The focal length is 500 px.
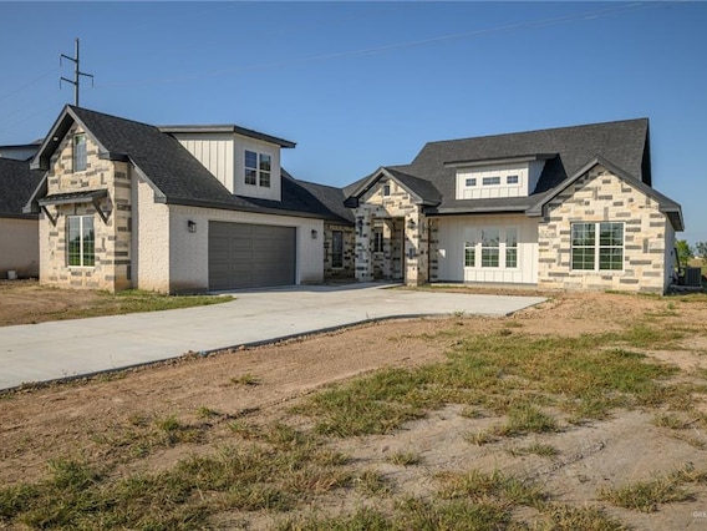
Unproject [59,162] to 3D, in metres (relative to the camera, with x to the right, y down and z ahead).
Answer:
(-11.16, -3.90, 19.44)

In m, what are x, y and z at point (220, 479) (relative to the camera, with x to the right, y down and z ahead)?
(-0.92, 1.49, 3.54)

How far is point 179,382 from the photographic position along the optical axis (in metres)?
6.26

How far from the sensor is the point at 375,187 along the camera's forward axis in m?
23.1

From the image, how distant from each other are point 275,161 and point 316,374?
615 inches

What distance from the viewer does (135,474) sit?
369cm

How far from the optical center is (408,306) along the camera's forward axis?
1400 centimetres

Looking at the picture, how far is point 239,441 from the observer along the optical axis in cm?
431

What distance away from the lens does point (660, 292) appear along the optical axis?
1676 cm

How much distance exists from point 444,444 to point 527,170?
61.8 feet

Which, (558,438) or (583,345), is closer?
(558,438)

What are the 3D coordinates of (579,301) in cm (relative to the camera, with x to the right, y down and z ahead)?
(697, 109, 1538)

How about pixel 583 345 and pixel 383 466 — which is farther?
pixel 583 345

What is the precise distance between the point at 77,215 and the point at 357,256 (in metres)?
11.5

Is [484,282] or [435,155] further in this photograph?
[435,155]

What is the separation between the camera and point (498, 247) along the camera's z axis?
2163 centimetres

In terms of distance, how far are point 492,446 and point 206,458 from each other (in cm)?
232

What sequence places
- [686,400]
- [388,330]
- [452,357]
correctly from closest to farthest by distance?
1. [686,400]
2. [452,357]
3. [388,330]

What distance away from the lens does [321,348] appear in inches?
328

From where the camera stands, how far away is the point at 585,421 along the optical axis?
15.8ft

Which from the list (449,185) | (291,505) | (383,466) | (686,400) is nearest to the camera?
(291,505)

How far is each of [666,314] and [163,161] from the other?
54.0ft

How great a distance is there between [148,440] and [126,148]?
15.6 metres
